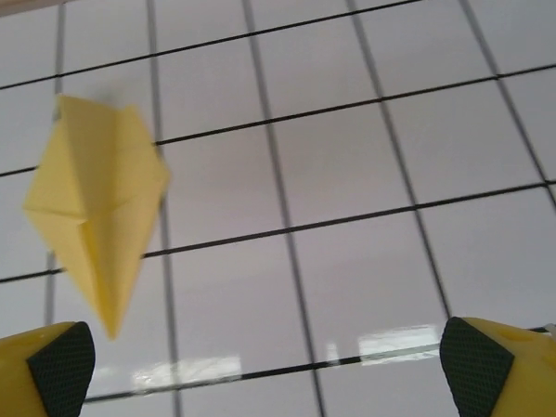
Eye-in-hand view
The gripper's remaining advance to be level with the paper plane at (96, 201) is 21 centimetres.
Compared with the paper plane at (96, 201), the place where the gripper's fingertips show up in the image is lower.
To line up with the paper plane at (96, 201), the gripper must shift left.
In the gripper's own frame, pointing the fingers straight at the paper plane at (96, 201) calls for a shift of 14 centimetres to the left and 6 centimetres down.
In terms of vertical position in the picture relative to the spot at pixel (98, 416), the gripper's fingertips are further up.
